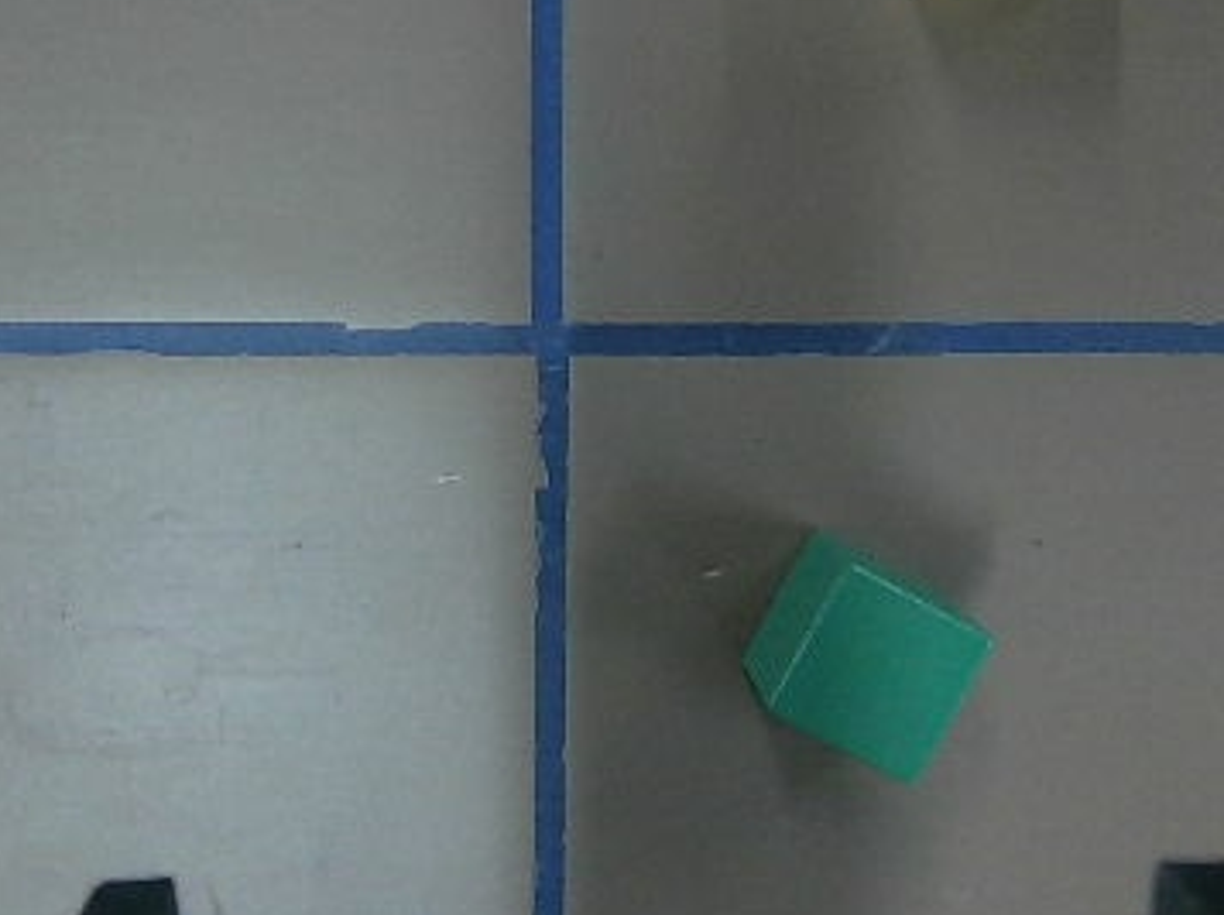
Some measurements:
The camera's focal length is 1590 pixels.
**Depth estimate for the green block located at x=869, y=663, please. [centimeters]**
The green block located at x=869, y=663 appears at a camera distance of 45.1 centimeters.

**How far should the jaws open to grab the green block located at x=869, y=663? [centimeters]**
The true width of the green block located at x=869, y=663 is 6.0 centimeters.

